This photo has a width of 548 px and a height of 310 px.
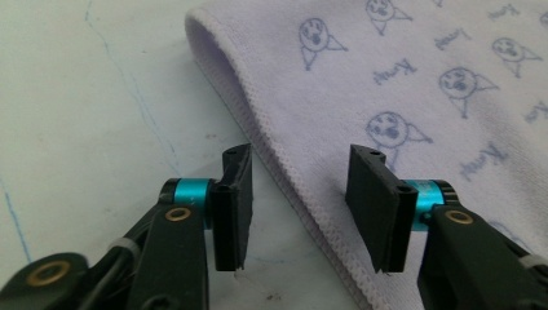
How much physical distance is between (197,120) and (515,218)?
0.423ft

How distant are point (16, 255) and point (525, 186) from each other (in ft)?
0.607

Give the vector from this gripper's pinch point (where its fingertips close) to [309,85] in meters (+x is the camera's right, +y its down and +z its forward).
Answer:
(0.005, -0.036, 0.001)

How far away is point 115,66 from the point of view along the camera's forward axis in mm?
127

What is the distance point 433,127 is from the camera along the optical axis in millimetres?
121

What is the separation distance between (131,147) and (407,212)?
100 mm

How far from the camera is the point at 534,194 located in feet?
0.356

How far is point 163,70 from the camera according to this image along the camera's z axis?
0.423 ft

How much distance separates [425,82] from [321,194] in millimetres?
86

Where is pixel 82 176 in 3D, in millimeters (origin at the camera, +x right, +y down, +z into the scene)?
(-71, 8, 104)

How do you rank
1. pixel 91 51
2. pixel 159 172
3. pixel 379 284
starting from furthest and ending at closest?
pixel 91 51 > pixel 159 172 > pixel 379 284

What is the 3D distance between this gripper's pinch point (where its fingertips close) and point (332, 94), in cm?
3.6

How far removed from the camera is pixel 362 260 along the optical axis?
8.8cm

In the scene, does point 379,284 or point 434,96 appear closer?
point 379,284

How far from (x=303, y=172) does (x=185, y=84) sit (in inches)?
2.76

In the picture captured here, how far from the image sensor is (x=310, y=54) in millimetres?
121

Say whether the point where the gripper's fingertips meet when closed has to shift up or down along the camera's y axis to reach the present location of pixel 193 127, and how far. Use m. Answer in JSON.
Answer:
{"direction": "up", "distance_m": 0.019}

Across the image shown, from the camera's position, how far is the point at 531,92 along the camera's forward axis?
145 mm

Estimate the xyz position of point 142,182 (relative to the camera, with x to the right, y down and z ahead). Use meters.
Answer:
(-0.049, 0.010, 0.105)

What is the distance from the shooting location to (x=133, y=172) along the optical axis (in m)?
0.107

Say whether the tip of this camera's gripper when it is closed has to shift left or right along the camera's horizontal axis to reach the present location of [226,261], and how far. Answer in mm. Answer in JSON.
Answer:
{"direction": "left", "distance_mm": 22}

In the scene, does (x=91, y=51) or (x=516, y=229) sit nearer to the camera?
(x=516, y=229)

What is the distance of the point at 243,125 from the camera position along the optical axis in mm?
108

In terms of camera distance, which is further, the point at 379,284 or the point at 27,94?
the point at 27,94

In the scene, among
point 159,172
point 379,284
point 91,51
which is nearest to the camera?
point 379,284

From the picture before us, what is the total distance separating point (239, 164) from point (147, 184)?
0.047 m

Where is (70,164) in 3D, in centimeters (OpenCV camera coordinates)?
(-7.7, 0.4, 10.5)
